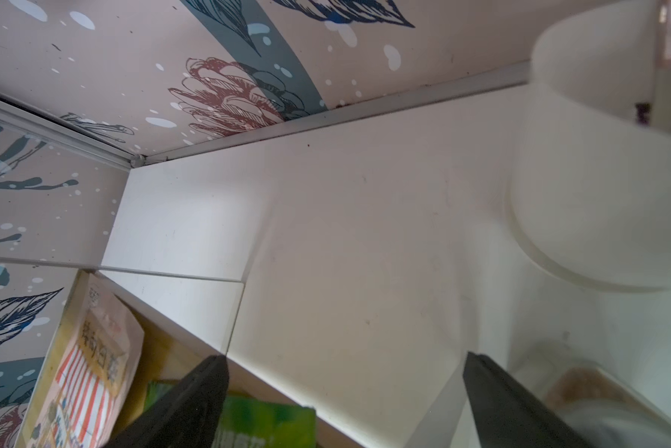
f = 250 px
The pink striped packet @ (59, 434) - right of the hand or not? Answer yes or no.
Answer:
No.
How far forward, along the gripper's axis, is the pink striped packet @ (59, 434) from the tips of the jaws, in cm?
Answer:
2.4
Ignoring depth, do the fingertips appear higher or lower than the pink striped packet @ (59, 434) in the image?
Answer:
Higher.
